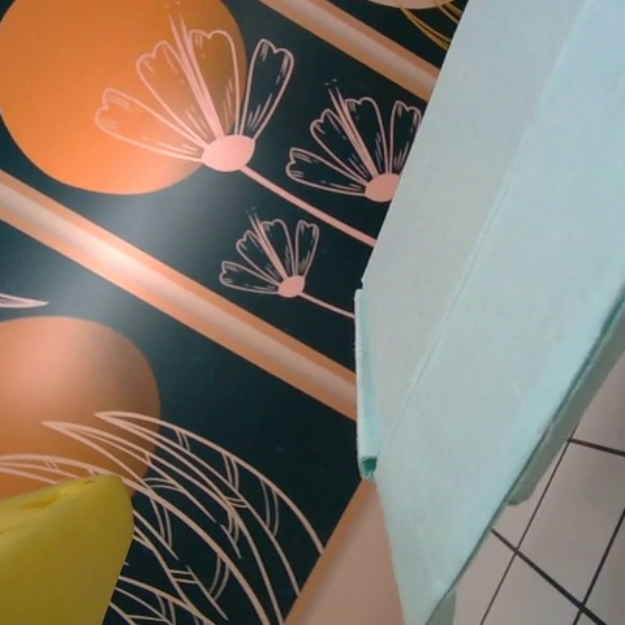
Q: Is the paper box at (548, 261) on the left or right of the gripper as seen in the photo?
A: Right
